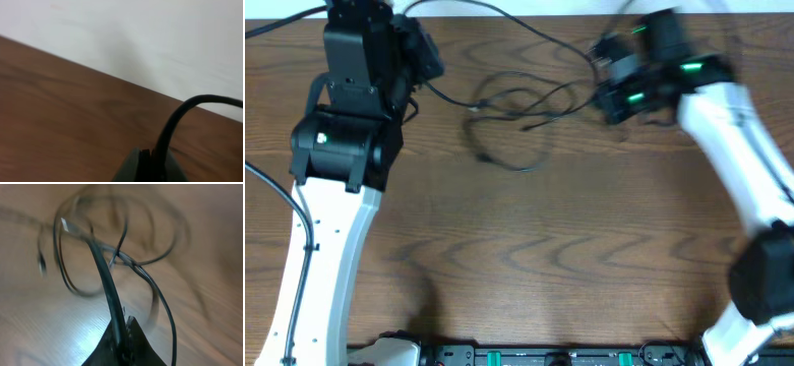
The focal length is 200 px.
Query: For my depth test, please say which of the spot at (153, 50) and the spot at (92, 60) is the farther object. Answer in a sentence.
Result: Between the spot at (153, 50) and the spot at (92, 60), the greater distance from the camera belongs to the spot at (92, 60).
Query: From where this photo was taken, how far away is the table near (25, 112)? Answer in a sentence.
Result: In this image, the depth of the table near (25, 112) is roughly 19.8 in.
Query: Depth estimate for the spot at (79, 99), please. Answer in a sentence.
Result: The spot at (79, 99) lies at roughly 21.4 in from the camera.
